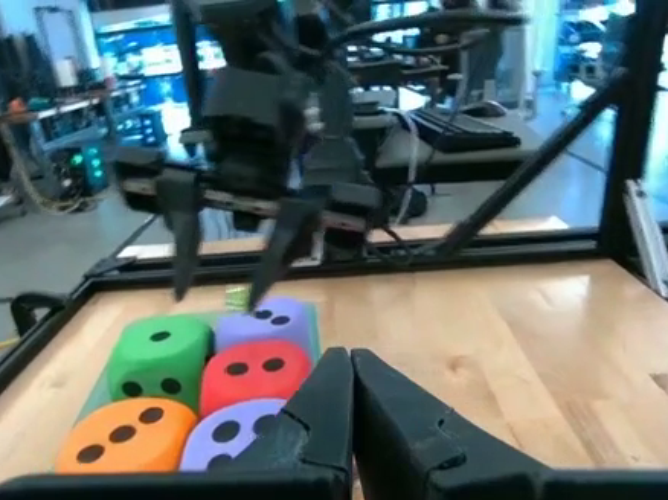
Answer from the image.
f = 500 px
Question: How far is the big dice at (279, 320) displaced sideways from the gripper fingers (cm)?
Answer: left 3.1 centimeters

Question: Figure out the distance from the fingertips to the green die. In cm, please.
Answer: 32.5 centimeters

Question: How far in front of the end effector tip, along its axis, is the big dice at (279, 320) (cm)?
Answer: 29.4 centimeters

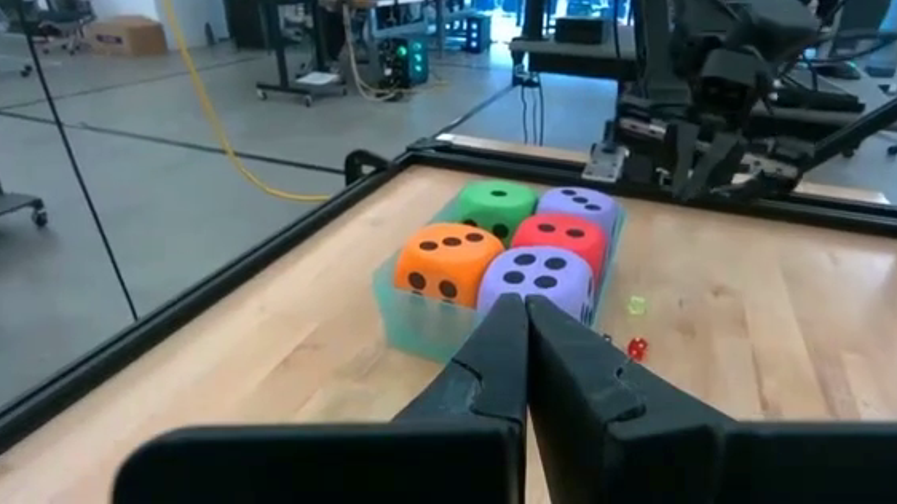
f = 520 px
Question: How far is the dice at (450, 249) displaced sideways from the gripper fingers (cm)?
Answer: left 3.2 centimeters

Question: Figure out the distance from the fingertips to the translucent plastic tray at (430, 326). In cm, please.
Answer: 32.0 centimeters

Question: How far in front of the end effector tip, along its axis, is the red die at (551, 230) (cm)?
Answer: 35.7 centimeters

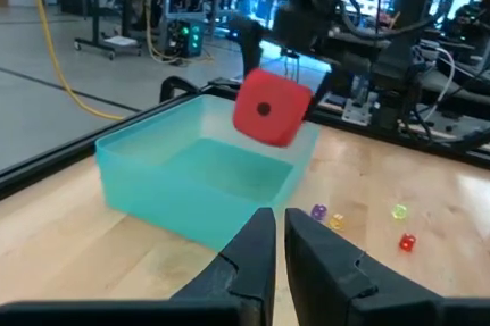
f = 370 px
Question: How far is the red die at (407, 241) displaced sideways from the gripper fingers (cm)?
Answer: right 16.4 centimeters

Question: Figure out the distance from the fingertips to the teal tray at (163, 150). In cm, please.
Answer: 38.6 centimeters

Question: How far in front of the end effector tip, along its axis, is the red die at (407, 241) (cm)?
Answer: 24.5 centimeters

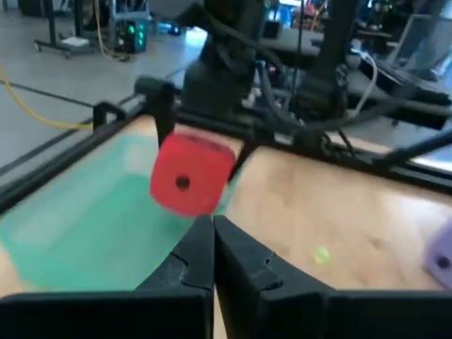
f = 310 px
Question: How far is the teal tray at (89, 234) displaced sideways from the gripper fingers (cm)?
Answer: left 12.4 centimeters

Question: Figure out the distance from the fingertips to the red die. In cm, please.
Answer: 20.5 centimeters

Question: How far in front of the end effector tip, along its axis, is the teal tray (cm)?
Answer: 22.4 centimeters

